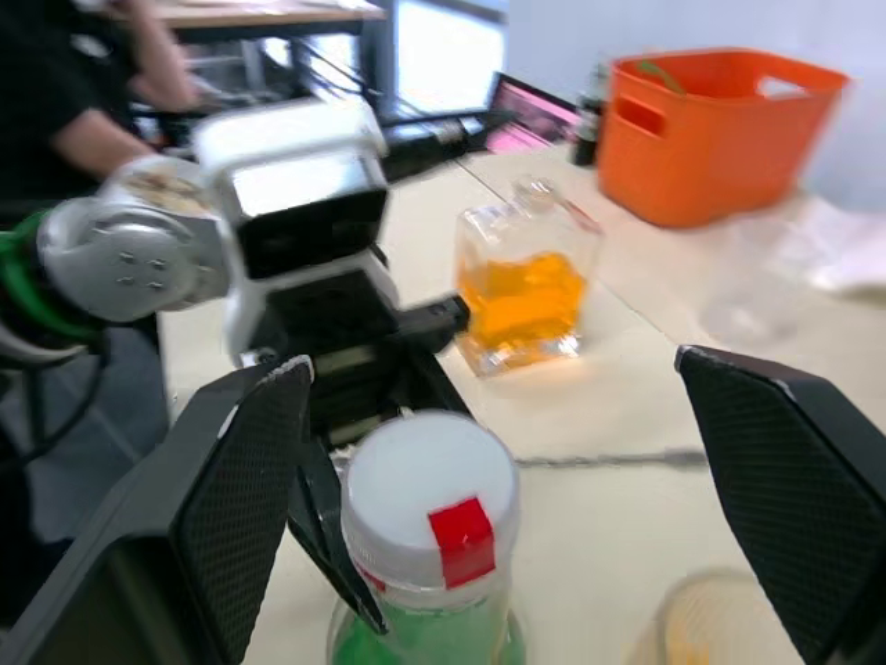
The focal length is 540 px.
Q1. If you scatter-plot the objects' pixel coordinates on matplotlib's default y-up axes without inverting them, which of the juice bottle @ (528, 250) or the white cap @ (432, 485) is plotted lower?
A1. The juice bottle

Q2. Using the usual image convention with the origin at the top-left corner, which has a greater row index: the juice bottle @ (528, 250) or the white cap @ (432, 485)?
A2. The white cap

